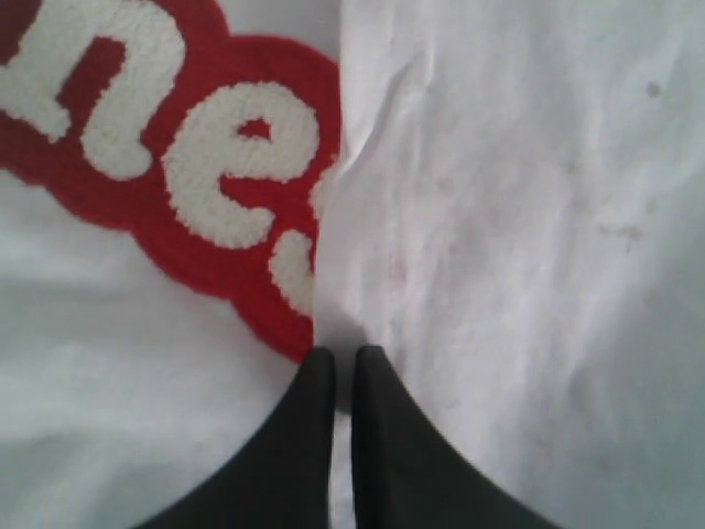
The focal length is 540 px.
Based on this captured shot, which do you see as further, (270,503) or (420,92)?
(420,92)

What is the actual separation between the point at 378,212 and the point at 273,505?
0.264ft

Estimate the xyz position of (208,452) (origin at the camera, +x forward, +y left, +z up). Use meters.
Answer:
(0.138, 0.036, -0.053)

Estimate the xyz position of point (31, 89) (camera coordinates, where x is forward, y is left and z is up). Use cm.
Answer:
(13.7, 8.0, 3.8)

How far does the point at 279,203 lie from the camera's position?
0.435 ft

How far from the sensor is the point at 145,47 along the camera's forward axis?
13.6 centimetres

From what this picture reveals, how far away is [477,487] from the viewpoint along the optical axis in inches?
2.69

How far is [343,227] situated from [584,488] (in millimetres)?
89

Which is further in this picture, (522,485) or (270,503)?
(522,485)

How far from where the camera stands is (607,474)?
136 mm

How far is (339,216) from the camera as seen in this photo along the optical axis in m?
0.131

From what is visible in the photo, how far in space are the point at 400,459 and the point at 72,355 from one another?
0.099m

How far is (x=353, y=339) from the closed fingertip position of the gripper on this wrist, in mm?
15

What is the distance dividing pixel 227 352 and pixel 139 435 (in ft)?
0.102

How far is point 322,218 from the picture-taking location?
13.1 cm

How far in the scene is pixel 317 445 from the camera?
7.8cm

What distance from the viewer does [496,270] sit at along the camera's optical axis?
13.5cm

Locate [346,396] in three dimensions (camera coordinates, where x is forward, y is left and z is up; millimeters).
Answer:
(108, 1, -31)

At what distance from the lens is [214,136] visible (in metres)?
0.135

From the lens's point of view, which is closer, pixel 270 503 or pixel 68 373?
pixel 270 503

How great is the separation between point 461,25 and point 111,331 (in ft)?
0.375

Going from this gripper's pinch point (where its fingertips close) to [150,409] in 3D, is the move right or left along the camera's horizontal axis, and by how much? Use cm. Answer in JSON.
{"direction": "left", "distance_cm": 5.0}

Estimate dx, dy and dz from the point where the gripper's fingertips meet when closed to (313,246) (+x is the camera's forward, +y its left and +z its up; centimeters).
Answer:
(1.1, 0.9, 3.1)

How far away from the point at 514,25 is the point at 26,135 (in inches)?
4.87

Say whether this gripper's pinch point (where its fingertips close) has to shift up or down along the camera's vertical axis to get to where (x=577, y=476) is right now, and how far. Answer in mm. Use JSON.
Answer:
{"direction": "down", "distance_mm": 27}
